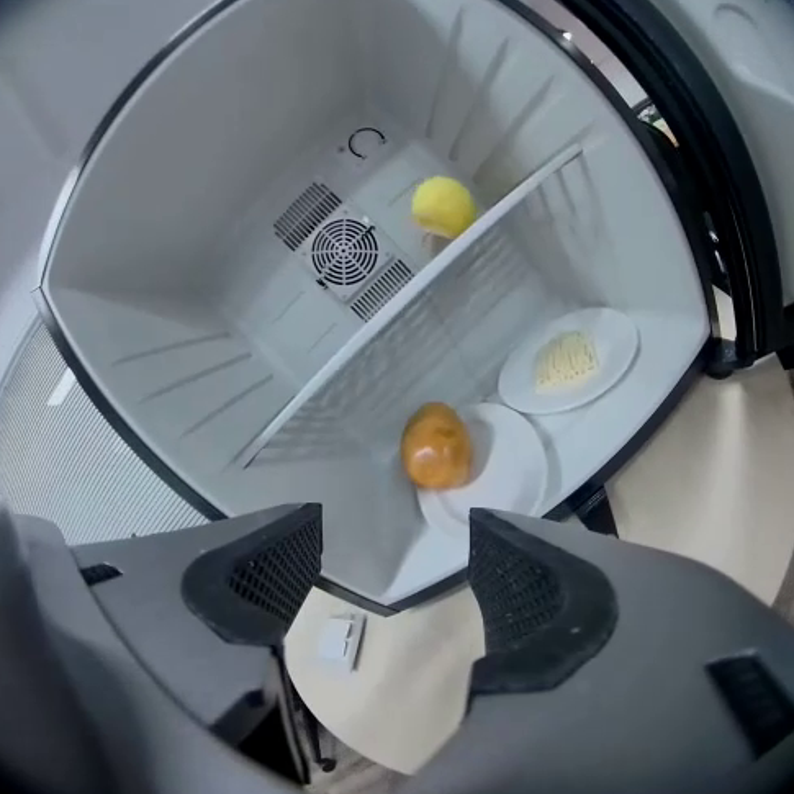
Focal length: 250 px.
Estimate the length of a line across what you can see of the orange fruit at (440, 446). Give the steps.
Physical span ~ 6.3 cm
Edge pixels: (400, 446), (470, 446)
Span in pixels = 470 - 400 = 70 px
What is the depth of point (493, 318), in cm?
29.6
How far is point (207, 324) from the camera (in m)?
0.253
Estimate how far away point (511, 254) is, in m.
0.269
